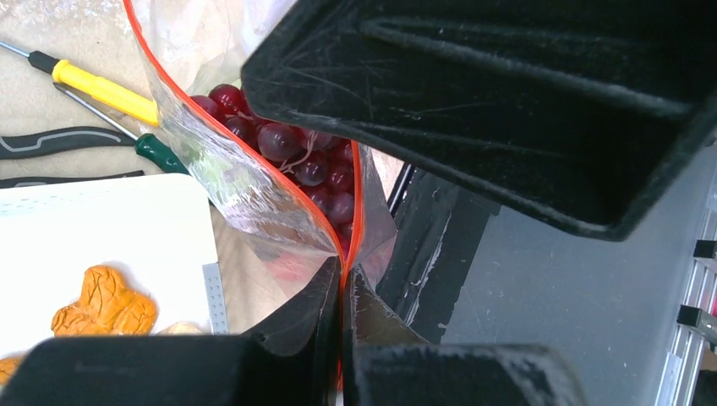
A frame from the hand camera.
<question>Say whether the surface at column 60, row 74 is located less than 62 centimetres from the camera that shot this. Reply YES or NO.</question>
<answer>YES</answer>
<question>Which is the more faraway one, the surface at column 522, row 110 or the surface at column 237, row 75?</question>
<answer>surface at column 237, row 75</answer>
<question>How far back from the lens is the surface at column 56, row 51? [cm]</question>
<answer>29</answer>
<question>Find the distance between the surface at column 210, row 104 and the camera. [cm]</question>
<answer>21</answer>
<question>Range to the surface at column 683, row 299? [cm]</question>
<answer>57</answer>
<question>depth from camera for the surface at column 533, row 293
[cm]</question>
<answer>46</answer>
